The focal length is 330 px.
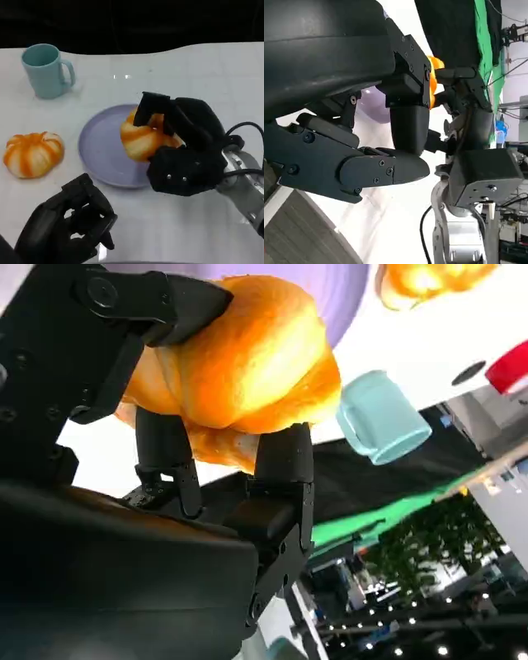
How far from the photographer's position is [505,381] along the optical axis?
537 millimetres

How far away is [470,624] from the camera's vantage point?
3.75 m

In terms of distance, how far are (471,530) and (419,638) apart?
6.028 ft

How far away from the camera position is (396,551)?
333.3cm

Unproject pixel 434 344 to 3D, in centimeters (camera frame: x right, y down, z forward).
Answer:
(20.9, -14.9, 39.4)

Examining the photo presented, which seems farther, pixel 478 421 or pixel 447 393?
pixel 478 421

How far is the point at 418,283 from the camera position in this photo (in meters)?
0.24

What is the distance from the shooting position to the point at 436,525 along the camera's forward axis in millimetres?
3211

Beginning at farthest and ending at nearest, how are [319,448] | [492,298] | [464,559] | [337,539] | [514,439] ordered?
[464,559]
[514,439]
[337,539]
[319,448]
[492,298]

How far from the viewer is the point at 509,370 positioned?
0.53 metres

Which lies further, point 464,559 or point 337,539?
point 464,559

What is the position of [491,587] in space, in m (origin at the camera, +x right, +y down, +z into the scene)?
(2.561, 1.386, 3.611)

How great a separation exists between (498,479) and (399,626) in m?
2.97

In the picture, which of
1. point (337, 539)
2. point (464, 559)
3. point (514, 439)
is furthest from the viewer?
point (464, 559)

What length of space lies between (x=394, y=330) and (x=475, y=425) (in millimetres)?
1746

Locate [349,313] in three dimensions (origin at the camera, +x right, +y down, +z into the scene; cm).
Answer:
(6.5, -11.5, 24.3)

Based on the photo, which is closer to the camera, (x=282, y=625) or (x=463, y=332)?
(x=463, y=332)

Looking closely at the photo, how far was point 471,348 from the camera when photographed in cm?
44.9

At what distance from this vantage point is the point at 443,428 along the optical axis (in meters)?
0.95

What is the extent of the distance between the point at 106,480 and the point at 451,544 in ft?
11.60

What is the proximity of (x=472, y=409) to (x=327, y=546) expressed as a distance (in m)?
1.30

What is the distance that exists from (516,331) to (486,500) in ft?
6.21

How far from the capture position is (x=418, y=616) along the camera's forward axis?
13.264 feet
